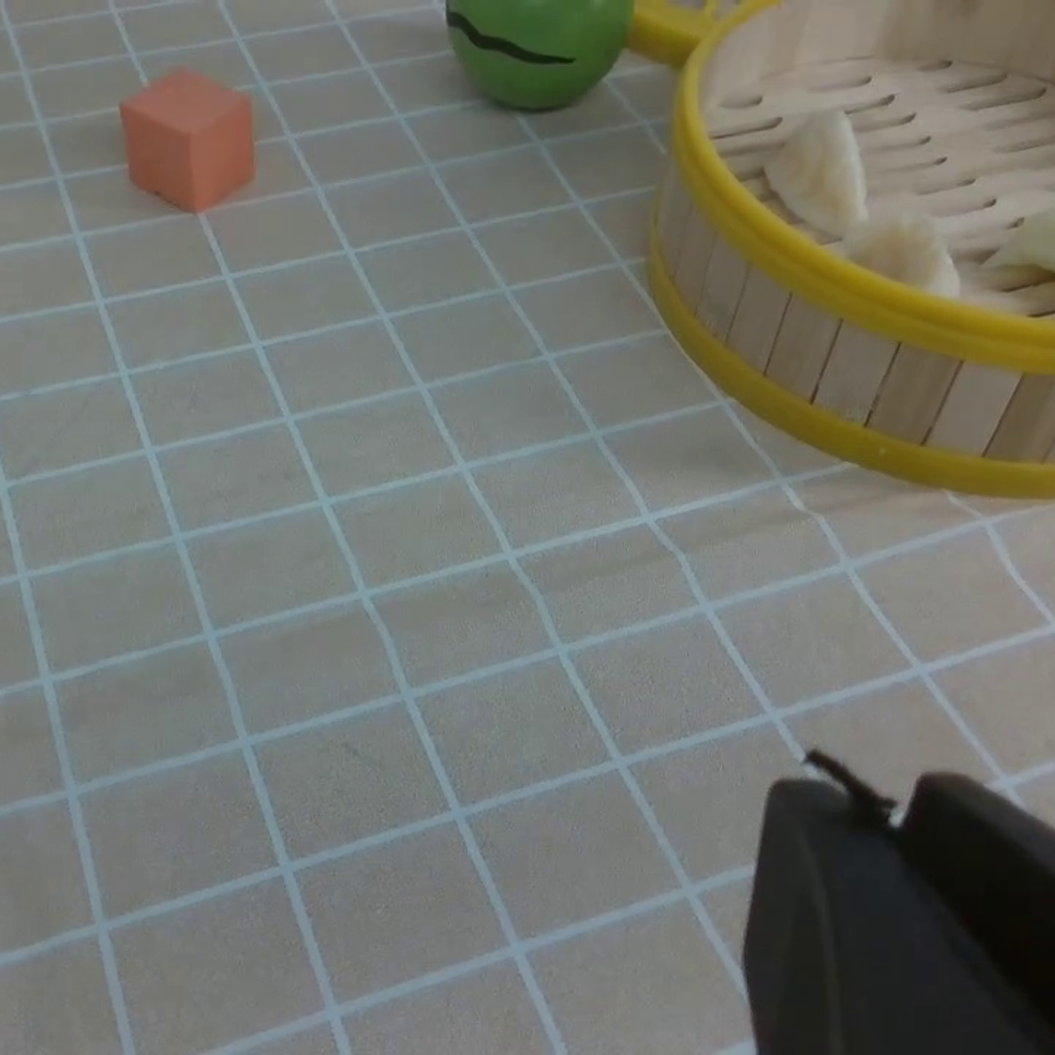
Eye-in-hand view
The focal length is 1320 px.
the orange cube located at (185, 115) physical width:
4.9 centimetres
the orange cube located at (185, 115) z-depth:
49.4 centimetres
